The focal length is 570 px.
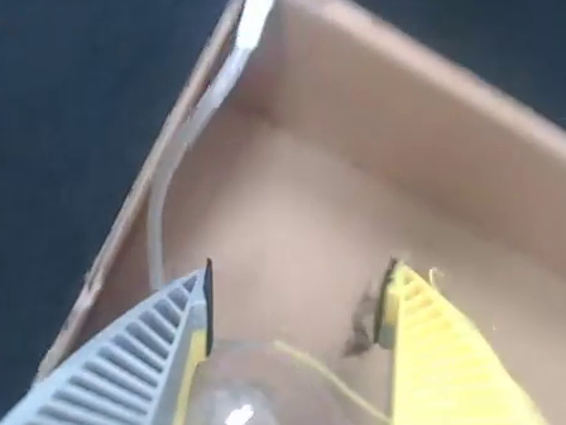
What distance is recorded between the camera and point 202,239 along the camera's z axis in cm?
17.2

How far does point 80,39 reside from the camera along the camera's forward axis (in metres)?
0.158

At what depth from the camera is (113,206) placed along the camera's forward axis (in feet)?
0.508

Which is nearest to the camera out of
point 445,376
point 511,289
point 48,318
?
point 445,376

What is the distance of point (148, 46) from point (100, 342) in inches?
3.76

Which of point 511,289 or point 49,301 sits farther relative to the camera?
point 511,289

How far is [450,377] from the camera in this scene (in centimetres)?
9.6

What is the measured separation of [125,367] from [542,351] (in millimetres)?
156

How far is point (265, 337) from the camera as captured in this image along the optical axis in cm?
17.2

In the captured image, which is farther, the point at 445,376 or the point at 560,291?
the point at 560,291

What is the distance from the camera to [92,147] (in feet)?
0.506

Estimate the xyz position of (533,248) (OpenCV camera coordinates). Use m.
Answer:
(0.086, 0.012, 0.198)

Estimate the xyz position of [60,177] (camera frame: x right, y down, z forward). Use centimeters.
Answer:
(-5.8, -0.9, 15.0)

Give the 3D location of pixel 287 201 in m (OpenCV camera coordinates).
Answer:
(0.001, -0.003, 0.182)

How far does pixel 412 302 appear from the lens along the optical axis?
117 millimetres

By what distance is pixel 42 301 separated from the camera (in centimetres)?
14.5

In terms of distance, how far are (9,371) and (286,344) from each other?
0.247 feet

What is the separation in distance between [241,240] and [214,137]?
33 millimetres

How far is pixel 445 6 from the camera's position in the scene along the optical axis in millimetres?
191

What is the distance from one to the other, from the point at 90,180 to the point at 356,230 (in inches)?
3.33

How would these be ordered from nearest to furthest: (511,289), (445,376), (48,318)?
(445,376), (48,318), (511,289)

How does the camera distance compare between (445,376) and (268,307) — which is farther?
(268,307)
